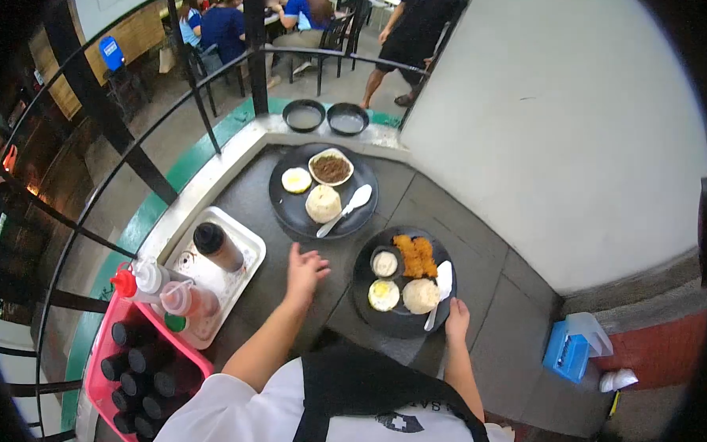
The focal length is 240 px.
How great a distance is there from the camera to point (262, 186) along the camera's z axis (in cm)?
58.2

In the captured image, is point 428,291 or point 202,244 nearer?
point 202,244

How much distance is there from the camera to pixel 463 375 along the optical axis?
0.403 m

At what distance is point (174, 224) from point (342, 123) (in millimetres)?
492

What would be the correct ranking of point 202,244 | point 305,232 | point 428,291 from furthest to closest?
1. point 305,232
2. point 428,291
3. point 202,244

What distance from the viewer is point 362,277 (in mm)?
537

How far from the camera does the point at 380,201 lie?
2.069 feet

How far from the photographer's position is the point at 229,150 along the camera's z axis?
553 millimetres

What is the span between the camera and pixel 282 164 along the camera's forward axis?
0.607 metres

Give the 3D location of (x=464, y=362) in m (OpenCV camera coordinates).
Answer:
(0.247, 0.308, 0.426)

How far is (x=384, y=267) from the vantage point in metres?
0.547

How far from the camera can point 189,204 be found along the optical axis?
479 millimetres

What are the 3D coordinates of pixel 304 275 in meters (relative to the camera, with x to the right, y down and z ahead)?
(-0.091, 0.102, 0.440)

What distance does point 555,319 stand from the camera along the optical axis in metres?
0.603

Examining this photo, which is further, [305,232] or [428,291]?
[305,232]

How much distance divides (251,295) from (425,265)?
414mm

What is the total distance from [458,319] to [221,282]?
557 mm

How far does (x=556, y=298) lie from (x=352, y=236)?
2.717 feet

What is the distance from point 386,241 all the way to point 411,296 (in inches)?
5.74

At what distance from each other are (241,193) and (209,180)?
0.096 m

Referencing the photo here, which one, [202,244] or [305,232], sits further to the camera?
[305,232]

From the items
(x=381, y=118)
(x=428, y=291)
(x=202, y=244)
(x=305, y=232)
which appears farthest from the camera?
(x=381, y=118)

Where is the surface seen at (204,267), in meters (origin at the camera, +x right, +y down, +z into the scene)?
(-0.350, 0.105, 0.484)
